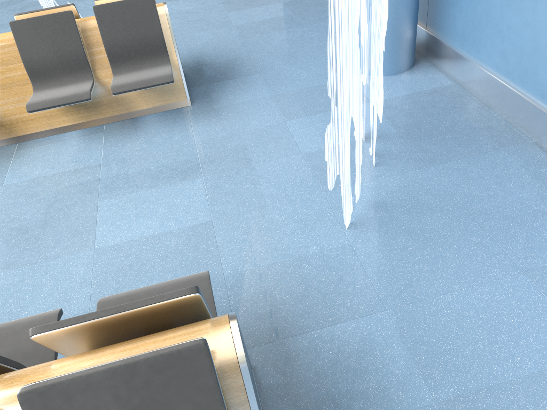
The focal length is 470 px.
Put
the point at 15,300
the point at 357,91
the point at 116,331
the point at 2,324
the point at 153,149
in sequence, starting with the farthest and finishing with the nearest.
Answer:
1. the point at 153,149
2. the point at 15,300
3. the point at 357,91
4. the point at 2,324
5. the point at 116,331

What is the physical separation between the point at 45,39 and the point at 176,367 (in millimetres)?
3473

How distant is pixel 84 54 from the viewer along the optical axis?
388cm

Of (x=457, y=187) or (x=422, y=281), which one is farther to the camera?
(x=457, y=187)

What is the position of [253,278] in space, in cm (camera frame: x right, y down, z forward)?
(-11, 40, 258)

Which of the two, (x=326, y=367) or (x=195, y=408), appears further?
(x=326, y=367)

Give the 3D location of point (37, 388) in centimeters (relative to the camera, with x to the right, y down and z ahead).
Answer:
(-60, 46, 120)

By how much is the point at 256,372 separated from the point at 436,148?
6.70 feet

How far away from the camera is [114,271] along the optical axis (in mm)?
2744

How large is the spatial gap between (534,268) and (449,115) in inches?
61.5

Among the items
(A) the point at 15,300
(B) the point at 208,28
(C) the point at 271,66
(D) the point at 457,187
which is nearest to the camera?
(A) the point at 15,300

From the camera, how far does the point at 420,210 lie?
284 centimetres

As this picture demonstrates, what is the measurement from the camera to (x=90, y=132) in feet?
13.3

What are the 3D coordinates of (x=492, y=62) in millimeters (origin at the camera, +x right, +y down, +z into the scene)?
(1628, -1057, 3516)

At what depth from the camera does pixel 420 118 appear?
11.9ft

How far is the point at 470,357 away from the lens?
6.84 ft

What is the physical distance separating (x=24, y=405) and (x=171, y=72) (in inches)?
121

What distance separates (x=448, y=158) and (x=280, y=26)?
3081 mm

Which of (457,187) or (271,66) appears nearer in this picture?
(457,187)

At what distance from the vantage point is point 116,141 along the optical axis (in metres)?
3.88

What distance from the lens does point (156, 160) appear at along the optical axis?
3600 millimetres

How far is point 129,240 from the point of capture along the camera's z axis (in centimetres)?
294

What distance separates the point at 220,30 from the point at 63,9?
2.06 meters
